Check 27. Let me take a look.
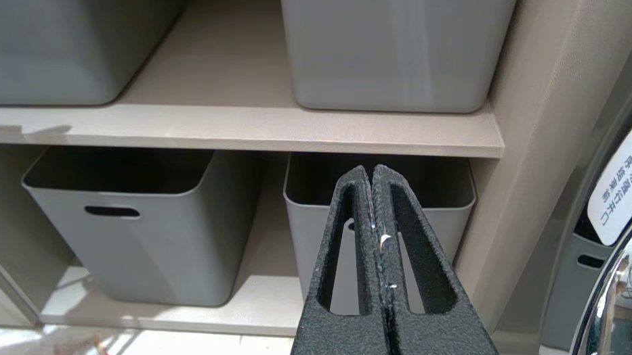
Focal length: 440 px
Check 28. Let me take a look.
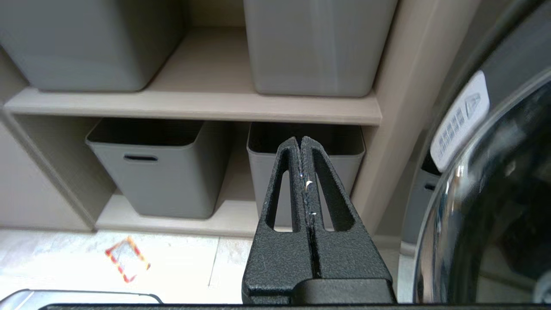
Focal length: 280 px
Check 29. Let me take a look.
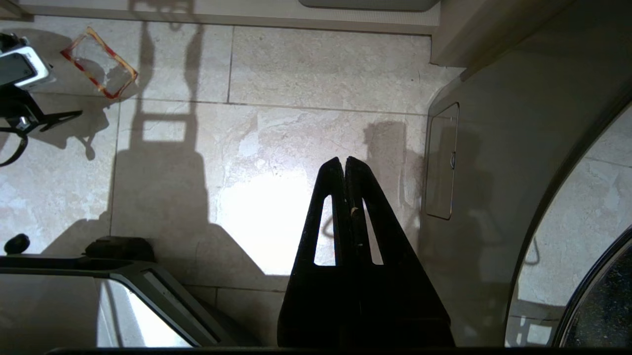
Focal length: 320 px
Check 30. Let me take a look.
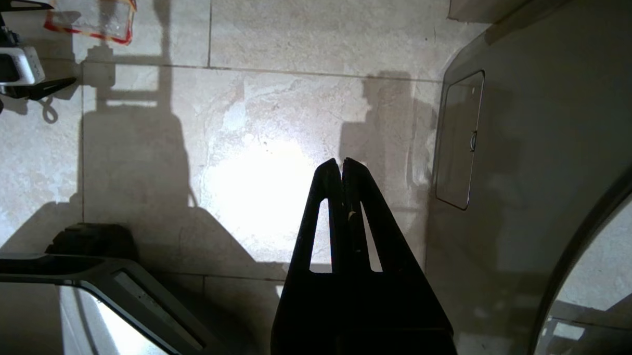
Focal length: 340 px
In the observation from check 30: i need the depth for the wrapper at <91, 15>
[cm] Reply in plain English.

Somewhere near 49.4 cm.

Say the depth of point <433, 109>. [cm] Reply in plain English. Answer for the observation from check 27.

Estimated at 49.9 cm.

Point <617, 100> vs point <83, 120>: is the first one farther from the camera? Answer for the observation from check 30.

No.

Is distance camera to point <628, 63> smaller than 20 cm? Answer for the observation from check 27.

No.

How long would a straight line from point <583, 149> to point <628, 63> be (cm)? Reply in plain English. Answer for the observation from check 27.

About 8.5 cm apart.

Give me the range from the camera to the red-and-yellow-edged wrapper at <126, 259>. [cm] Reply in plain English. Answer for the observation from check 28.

74.8 cm or so.

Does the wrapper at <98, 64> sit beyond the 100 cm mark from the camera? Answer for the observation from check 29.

No.

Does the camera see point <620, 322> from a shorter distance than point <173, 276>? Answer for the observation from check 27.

Yes.

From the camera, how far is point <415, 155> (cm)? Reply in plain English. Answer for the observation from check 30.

It's about 51.0 cm away.

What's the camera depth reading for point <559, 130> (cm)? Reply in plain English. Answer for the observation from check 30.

Close to 23.9 cm.

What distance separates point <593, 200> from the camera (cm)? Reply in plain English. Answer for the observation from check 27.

About 27.3 cm from the camera.

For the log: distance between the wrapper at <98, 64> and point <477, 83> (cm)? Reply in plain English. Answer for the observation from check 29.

About 61.4 cm, straight-line.

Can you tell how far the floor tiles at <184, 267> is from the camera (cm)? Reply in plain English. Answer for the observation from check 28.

Roughly 73.4 cm.

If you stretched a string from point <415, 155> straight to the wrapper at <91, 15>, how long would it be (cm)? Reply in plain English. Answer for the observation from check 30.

Looks like 52.6 cm.

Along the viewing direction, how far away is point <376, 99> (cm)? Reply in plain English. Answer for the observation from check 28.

Looks like 51.4 cm.

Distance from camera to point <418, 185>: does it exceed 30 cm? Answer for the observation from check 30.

Yes.

